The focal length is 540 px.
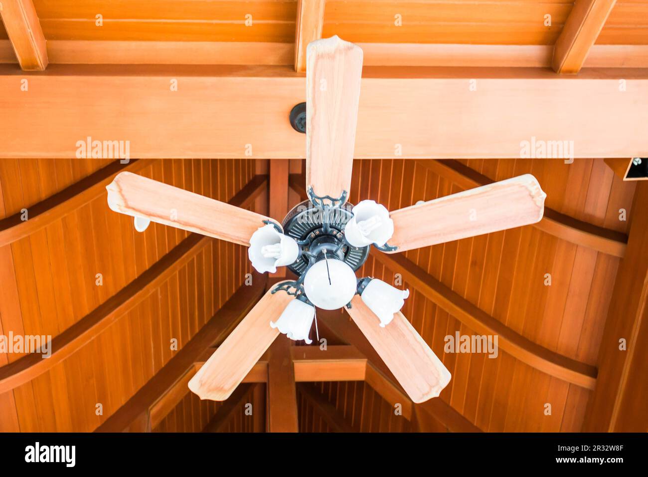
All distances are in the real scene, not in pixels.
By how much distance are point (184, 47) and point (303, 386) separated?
5.14 m

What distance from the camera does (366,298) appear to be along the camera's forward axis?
203 cm

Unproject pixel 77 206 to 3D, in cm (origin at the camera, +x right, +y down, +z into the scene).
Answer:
(-185, -24, 404)

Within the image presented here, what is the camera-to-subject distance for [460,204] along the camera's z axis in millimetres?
1969

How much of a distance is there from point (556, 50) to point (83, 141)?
9.23 ft

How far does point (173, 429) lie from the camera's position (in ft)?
19.2

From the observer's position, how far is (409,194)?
5641 millimetres

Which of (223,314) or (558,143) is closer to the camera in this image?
(558,143)

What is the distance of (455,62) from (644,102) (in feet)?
3.71

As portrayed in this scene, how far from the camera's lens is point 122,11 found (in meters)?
2.93

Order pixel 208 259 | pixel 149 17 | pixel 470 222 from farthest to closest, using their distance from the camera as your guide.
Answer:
pixel 208 259 > pixel 149 17 > pixel 470 222

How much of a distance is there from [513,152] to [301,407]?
5.28 m

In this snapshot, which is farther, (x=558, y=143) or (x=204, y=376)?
(x=558, y=143)

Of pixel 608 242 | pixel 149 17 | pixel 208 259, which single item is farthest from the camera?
pixel 208 259

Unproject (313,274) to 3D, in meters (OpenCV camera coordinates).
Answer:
(-0.03, 0.12, 1.84)

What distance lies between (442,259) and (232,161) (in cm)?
248

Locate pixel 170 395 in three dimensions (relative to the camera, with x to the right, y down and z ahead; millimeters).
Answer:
(-1508, 1542, 5285)

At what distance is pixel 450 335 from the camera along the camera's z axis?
5.49 metres

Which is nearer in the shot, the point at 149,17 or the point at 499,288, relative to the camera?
the point at 149,17

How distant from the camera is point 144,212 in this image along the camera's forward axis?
1.93 metres

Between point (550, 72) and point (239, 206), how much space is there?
3.55 meters

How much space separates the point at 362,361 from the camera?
5695mm

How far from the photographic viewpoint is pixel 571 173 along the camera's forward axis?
430 cm
